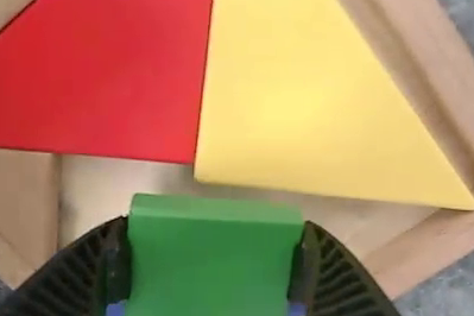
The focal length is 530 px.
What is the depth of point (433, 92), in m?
0.121
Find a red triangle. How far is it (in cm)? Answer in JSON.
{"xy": [95, 58], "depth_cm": 11.7}
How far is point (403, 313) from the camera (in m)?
0.151
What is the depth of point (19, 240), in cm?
13.3
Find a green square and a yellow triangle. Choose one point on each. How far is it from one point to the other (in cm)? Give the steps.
Green square: pixel (207, 277), depth: about 11.4 cm
Yellow triangle: pixel (297, 83), depth: about 12.0 cm
Gap in the image plane: about 4.7 cm
Depth gap = 12.0 - 11.4 = 0.6 cm
Total distance = sqrt(gap in the image plane^2 + depth gap^2) = sqrt(4.7^2 + 0.6^2) = 4.7 cm
